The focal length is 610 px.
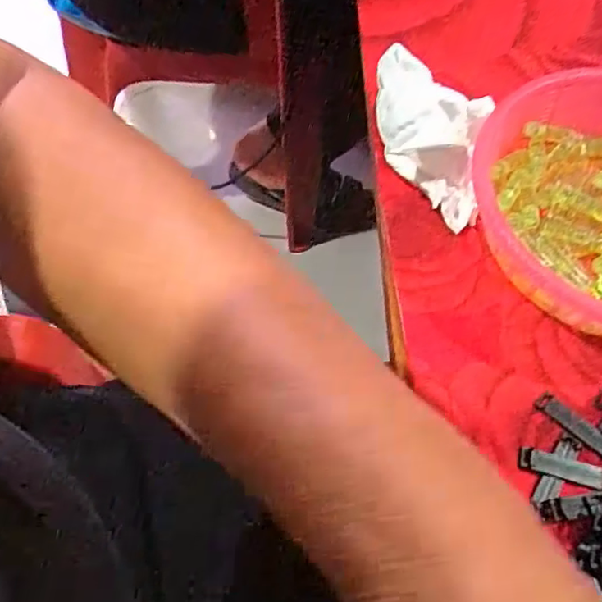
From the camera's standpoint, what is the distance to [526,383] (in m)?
0.318

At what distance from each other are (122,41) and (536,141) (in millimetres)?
493

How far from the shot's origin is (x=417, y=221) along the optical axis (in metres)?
0.359

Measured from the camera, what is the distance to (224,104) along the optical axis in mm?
834

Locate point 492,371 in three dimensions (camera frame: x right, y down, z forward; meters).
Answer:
(0.101, 0.037, 0.321)

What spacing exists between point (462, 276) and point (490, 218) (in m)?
0.040

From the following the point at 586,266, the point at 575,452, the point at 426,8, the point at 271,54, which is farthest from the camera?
the point at 271,54

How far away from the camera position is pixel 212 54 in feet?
2.235

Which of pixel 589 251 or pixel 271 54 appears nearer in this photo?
pixel 589 251

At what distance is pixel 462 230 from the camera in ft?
1.171

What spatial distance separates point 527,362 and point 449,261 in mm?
70

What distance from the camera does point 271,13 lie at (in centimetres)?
65.0

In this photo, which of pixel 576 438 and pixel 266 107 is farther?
pixel 266 107

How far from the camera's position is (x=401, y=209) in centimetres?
36.2

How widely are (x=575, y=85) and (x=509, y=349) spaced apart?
16.7 centimetres

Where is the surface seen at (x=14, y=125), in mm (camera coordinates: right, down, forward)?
(-91, -56, 193)

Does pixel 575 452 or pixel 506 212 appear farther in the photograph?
pixel 506 212

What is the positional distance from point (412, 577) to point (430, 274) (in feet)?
0.820

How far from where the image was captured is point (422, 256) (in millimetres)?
349

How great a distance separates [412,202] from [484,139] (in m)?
0.054

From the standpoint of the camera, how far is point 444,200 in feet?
1.156

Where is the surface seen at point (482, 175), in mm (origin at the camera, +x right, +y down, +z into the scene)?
(106, -73, 354)

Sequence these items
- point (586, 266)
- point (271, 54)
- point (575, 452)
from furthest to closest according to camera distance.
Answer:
1. point (271, 54)
2. point (586, 266)
3. point (575, 452)
